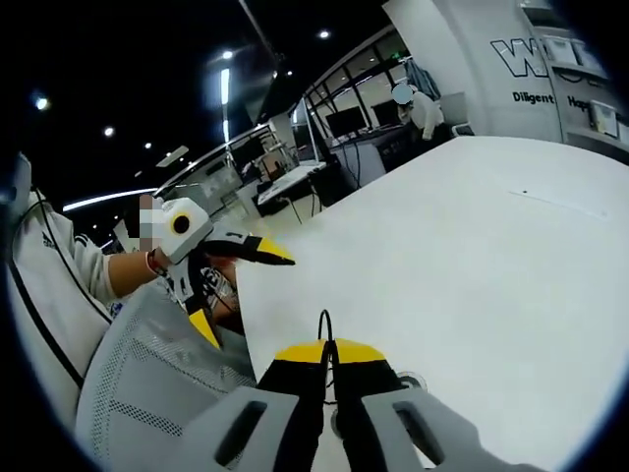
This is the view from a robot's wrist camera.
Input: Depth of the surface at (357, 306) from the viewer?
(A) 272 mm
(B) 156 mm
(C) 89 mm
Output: A
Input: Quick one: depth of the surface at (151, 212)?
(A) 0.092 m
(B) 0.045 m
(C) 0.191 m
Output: C
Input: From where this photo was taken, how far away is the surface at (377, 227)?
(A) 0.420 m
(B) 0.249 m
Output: A
